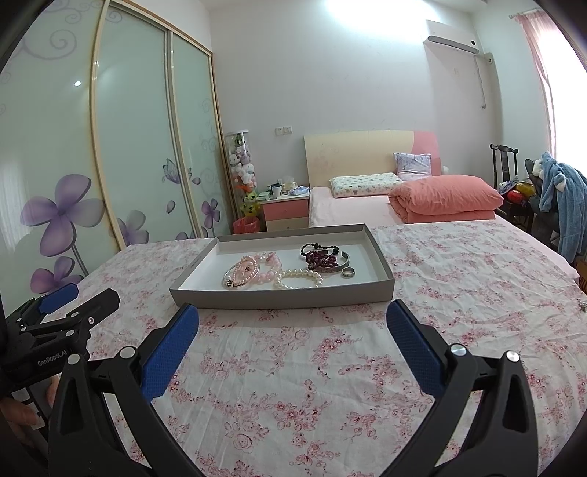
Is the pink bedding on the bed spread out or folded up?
The pink bedding is folded up in a pile on the bed.
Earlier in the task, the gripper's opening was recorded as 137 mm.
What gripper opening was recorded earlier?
137 mm
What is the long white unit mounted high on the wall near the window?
It is an air conditioner.
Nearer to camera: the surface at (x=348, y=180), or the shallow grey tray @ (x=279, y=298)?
The shallow grey tray @ (x=279, y=298).
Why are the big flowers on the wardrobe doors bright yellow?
The big flowers on the wardrobe doors are actually purple, not yellow.
